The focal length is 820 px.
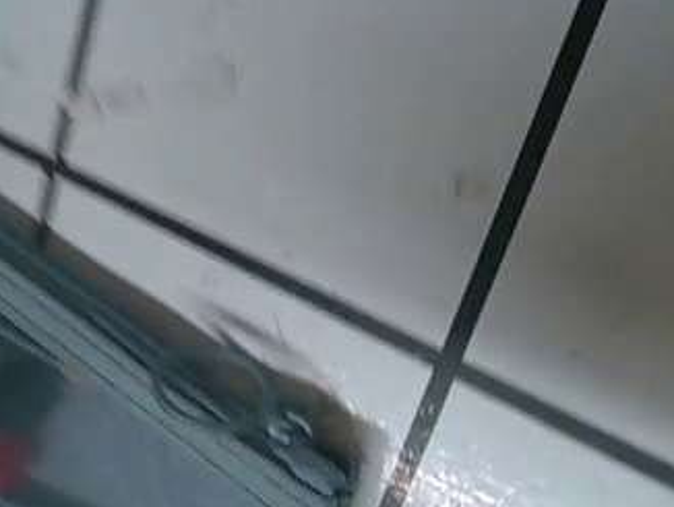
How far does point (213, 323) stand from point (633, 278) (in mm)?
81

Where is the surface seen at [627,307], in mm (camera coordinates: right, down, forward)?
(45, 8, 129)

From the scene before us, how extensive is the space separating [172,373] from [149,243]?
0.028 metres

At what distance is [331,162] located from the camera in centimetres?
15.0

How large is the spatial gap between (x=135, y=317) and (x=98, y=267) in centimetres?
1.5

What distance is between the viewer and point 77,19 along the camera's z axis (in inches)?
6.92

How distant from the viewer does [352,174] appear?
14.9cm

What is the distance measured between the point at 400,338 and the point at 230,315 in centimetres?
3.7

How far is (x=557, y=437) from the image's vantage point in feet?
0.443

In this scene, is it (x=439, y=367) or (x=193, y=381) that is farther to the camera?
(x=193, y=381)

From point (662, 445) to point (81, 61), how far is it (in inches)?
5.38

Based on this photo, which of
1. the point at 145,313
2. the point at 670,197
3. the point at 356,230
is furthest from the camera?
the point at 145,313

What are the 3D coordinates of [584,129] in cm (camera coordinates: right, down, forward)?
(3.8, -1.9, 13.0)

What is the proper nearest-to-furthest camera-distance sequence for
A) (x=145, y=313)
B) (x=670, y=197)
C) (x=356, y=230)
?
(x=670, y=197), (x=356, y=230), (x=145, y=313)

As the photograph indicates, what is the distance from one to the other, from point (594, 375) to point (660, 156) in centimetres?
3.5

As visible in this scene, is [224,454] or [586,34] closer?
[586,34]

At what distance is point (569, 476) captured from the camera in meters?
0.135

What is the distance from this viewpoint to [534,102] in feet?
0.437

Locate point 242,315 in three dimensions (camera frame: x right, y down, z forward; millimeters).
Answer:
(-19, 12, 162)

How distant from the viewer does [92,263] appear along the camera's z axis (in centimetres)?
18.0

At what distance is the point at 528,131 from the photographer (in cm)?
13.4

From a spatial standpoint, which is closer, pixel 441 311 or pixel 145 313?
pixel 441 311

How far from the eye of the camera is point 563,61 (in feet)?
0.428
